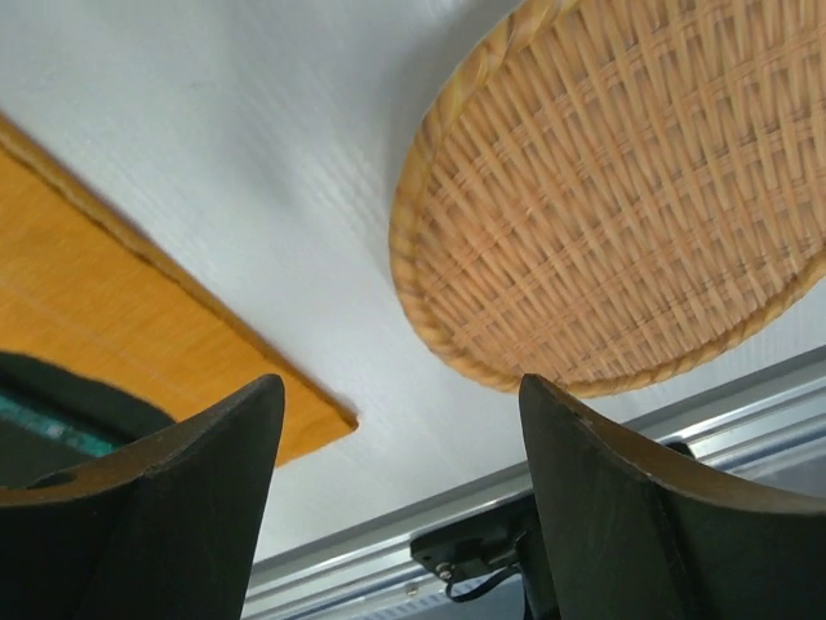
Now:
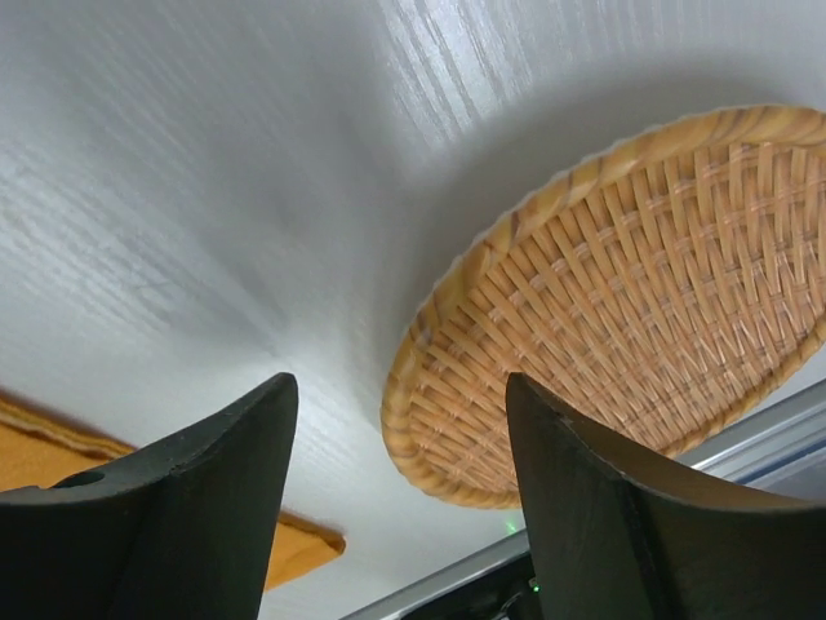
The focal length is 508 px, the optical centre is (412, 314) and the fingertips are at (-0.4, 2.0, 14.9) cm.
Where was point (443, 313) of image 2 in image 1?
[447, 128]
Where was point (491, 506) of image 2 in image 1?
[494, 385]
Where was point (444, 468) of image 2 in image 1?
[450, 327]
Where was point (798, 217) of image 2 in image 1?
[814, 77]
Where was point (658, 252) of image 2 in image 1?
[666, 108]
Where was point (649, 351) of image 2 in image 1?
[662, 238]
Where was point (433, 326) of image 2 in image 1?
[437, 140]
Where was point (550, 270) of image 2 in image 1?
[554, 107]
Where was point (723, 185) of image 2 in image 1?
[728, 23]
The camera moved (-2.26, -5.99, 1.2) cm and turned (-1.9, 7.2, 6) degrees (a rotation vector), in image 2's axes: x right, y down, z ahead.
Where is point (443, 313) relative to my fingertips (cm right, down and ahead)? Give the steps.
Match in image 1: (447, 128)
Lens distortion: small
With the camera's turn undone = (447, 128) rotated by (1.9, -7.2, -6) degrees = (362, 109)
Disparity in y = 109 − 313 = -204 px
Pixels from centre = 109 − 314 = -205 px
Depth = (focal length × move down − pixels from centre × move ahead) ÷ disparity = (508 × (-5.99) − (-205) × 1.2) ÷ (-204) = (-3042.92 − (-246)) ÷ (-204) = -2796.92 ÷ (-204) = 13.7 cm
Right of the camera = (x − centre x) × depth ÷ focal length = (443 − 412) × 13.7 ÷ 508 = 0.8 cm
Down from the camera = (y − centre y) × depth ÷ focal length = (313 − 314) × 13.7 ÷ 508 = 0.0 cm
Offset = (right, down, depth) − fingertips = (0.8, 0.0, 13.7) − (-0.4, 2.0, 14.9) = (1.2, -2.0, -1.2) cm
If I closed now, would that point be between the fingertips? no
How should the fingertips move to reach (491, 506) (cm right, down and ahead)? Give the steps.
Match in image 1: (494, 385)
Lens distortion: small
With the camera's turn undone = (494, 385) rotated by (1.9, -7.2, -6) degrees = (435, 362)
Disparity in y = 362 − 506 = -144 px
Pixels from centre = 362 − 314 = 48 px
Depth = (focal length × move down − pixels from centre × move ahead) ÷ disparity = (508 × (-5.99) − 48 × 1.2) ÷ (-144) = (-3042.92 − 57.6) ÷ (-144) = -3100.52 ÷ (-144) = 21.5 cm
Right of the camera = (x − centre x) × depth ÷ focal length = (491 − 412) × 21.5 ÷ 508 = 3.3 cm
Down from the camera = (y − centre y) × depth ÷ focal length = (506 − 314) × 21.5 ÷ 508 = 8.1 cm
Offset = (right, down, depth) − fingertips = (3.3, 8.1, 21.5) − (-0.4, 2.0, 14.9) = (3.7, 6.1, 6.6) cm
If I closed now, would that point be between the fingertips? no
